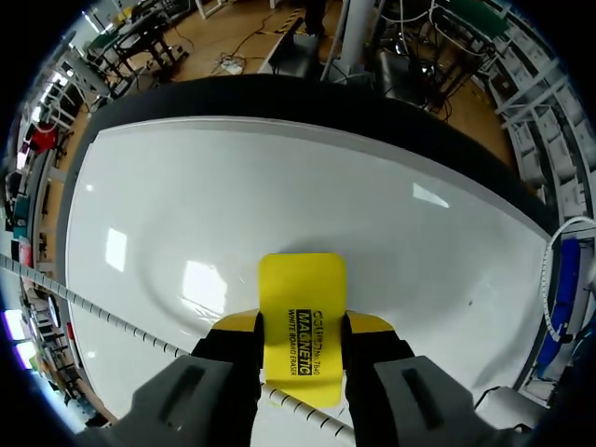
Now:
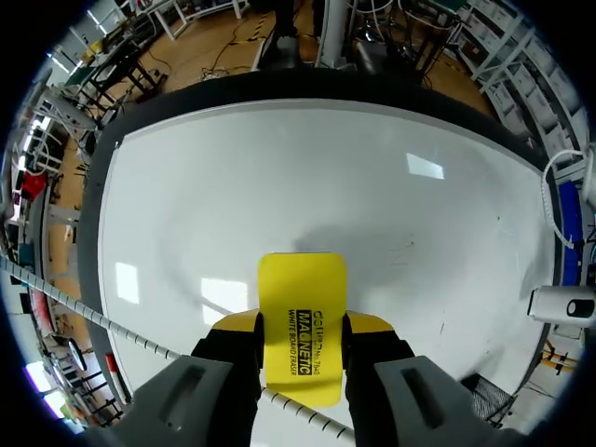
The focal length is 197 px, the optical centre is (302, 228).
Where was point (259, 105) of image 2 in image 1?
[190, 123]
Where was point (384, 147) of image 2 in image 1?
[308, 193]
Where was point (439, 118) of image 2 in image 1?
[421, 155]
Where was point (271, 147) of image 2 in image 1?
[182, 178]
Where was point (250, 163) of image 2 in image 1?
[162, 193]
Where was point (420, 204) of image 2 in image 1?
hidden
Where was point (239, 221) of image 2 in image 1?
[146, 251]
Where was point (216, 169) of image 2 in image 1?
[139, 193]
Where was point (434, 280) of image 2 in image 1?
hidden
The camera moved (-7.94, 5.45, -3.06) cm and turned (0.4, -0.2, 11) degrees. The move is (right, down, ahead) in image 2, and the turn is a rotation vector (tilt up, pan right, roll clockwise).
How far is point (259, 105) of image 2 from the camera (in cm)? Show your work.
Same point in image 1: (190, 123)
Lens distortion: too large to triangulate
Depth by eye ~ 18.0 cm
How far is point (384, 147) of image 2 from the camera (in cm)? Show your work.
Same point in image 1: (308, 193)
Lens distortion: too large to triangulate
Depth by eye ~ 16.9 cm
